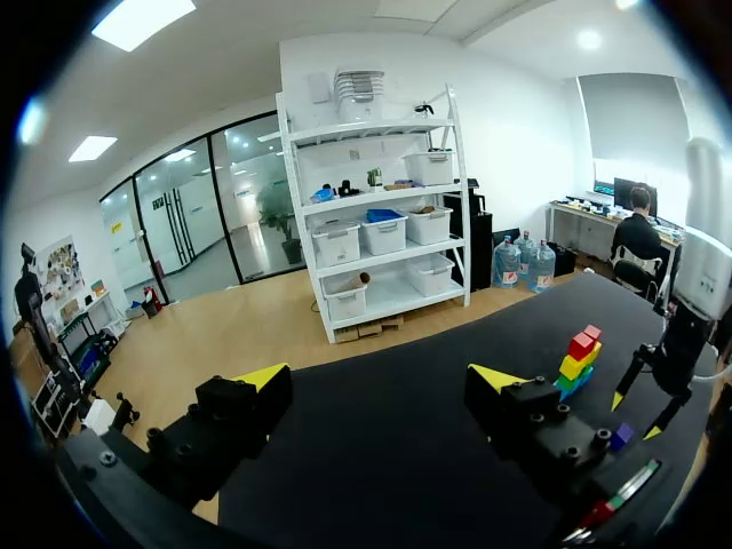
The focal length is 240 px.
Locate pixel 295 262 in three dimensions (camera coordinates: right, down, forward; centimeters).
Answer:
(-110.3, -23.2, 314.0)

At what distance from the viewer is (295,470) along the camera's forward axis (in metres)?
0.260

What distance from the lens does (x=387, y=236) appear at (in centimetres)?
152.7

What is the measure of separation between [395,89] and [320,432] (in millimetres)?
2194

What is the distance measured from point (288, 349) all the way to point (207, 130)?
2752 millimetres

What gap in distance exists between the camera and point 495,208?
2.176 metres

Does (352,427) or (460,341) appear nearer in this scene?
(352,427)

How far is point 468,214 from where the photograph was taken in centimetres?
161.9

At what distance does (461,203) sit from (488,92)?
148.8 centimetres

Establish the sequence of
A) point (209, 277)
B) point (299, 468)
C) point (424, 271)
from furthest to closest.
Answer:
point (209, 277) > point (424, 271) > point (299, 468)

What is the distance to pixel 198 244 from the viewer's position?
2.642 m

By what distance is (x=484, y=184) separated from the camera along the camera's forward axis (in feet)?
6.763

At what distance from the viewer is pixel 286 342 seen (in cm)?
177.2

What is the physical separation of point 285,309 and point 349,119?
1.801 metres

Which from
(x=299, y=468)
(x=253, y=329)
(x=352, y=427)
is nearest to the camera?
(x=299, y=468)

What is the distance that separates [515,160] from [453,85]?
1020mm

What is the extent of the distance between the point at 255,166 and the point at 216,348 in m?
2.154

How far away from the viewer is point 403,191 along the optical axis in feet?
4.748

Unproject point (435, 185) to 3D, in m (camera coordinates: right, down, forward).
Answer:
(0.380, -0.612, 1.461)

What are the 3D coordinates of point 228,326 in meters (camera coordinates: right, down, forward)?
(-1.492, 0.471, 2.057)

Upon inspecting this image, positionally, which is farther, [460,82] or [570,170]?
[570,170]

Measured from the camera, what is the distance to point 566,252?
6.579 ft

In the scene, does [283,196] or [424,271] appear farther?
[283,196]
